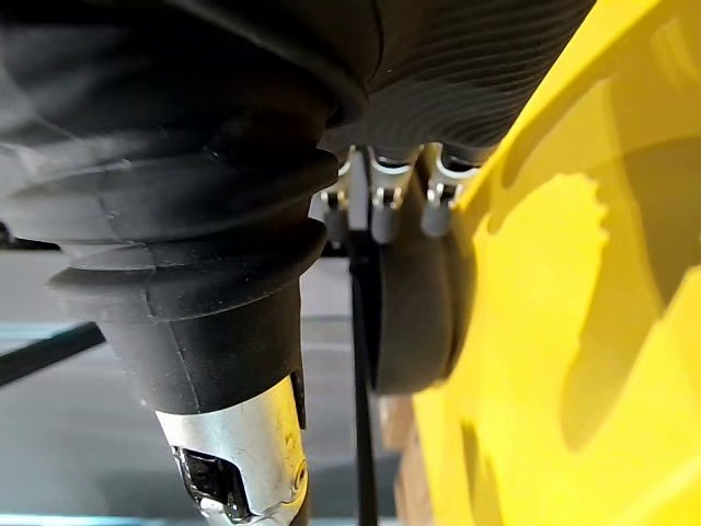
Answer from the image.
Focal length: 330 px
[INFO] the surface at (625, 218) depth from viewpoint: 117 mm.
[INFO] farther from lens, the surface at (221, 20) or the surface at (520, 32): The surface at (520, 32).
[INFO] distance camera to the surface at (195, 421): 76 mm.
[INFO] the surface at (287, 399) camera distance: 84 mm.
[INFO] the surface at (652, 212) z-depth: 107 mm.
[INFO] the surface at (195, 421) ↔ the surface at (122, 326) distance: 29 mm.
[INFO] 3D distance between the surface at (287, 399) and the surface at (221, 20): 76 mm.
